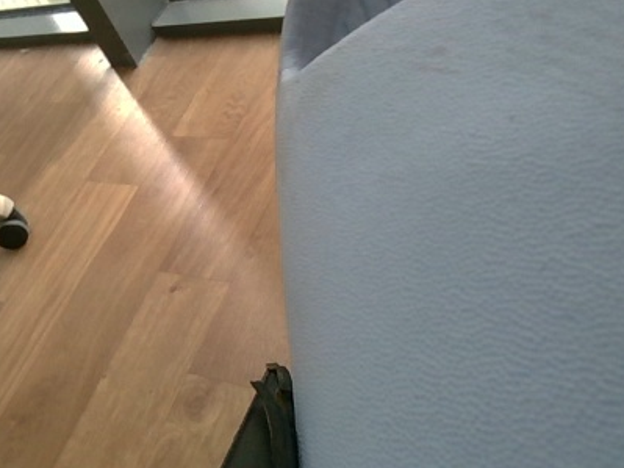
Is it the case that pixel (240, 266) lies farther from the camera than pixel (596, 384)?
Yes.
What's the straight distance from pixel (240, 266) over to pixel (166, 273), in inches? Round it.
4 in.
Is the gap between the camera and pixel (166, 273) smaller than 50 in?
Yes.
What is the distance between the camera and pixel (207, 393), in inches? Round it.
28 in.
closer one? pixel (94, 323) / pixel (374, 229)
Pixel (374, 229).
